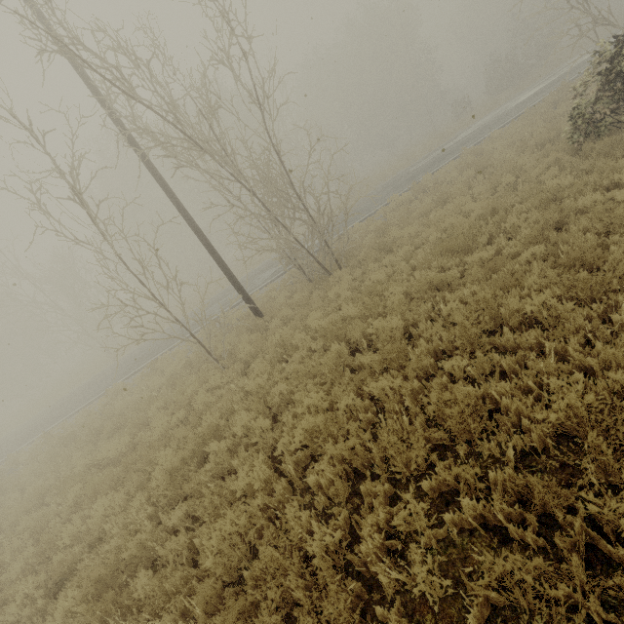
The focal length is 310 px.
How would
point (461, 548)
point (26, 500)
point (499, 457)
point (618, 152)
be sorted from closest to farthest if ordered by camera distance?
point (461, 548) < point (499, 457) < point (618, 152) < point (26, 500)

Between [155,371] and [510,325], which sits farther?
[155,371]

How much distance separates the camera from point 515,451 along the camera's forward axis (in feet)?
11.9

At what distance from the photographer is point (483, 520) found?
3234 millimetres

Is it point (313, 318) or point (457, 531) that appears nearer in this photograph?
point (457, 531)

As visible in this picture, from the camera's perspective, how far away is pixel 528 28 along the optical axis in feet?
94.7

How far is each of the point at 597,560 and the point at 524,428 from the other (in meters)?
1.30

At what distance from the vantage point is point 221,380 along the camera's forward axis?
900 centimetres

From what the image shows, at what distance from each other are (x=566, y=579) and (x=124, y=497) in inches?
295

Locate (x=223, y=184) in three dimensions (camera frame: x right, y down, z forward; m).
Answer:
(-3.19, -4.60, 11.29)

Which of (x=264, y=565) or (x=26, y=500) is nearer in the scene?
(x=264, y=565)

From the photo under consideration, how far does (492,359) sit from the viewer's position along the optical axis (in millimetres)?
4926

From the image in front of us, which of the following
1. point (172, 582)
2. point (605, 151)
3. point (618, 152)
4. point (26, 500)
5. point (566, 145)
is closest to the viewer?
point (172, 582)

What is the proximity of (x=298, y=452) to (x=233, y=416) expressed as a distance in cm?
263

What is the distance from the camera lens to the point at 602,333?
411 cm

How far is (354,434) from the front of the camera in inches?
182
